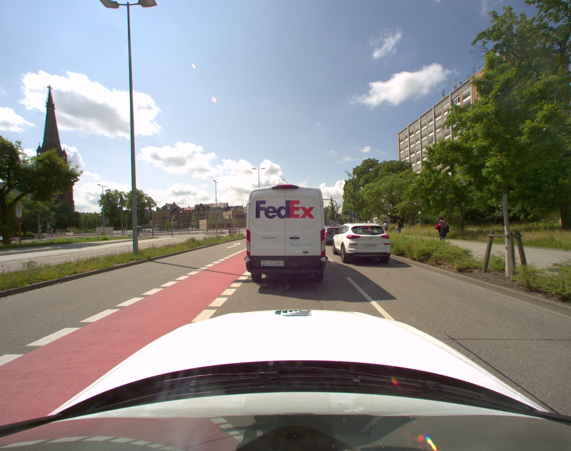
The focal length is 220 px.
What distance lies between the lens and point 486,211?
83.5 ft

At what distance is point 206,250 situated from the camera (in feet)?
46.6

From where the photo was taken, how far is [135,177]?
435 inches

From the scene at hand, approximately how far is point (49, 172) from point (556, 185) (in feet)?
138

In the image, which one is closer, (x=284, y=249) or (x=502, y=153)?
(x=284, y=249)

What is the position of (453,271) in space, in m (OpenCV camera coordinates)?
(5.16, 1.39, 6.72)

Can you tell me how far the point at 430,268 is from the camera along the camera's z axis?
7.47 m

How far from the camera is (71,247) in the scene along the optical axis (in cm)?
2006

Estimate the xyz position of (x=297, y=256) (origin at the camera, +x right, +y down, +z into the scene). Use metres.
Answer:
(0.29, 0.73, 5.25)

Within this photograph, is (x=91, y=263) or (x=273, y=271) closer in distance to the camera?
(x=273, y=271)

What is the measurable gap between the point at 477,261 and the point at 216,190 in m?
52.9

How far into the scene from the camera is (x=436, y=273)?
22.4ft

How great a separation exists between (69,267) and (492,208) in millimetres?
33197

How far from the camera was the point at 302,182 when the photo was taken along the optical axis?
17.3 feet

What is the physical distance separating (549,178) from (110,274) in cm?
2149

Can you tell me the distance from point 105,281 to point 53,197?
27.8 m

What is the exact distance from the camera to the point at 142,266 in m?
8.74

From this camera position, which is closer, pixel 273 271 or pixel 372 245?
pixel 273 271

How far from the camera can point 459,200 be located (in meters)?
18.9

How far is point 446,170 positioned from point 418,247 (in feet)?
46.9

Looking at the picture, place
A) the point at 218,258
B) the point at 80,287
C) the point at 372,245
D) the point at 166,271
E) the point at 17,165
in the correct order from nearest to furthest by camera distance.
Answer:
the point at 80,287 < the point at 166,271 < the point at 372,245 < the point at 218,258 < the point at 17,165

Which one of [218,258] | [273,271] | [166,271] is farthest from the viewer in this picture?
[218,258]

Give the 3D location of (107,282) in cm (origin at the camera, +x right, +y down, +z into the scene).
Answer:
(-496, 158, 629)
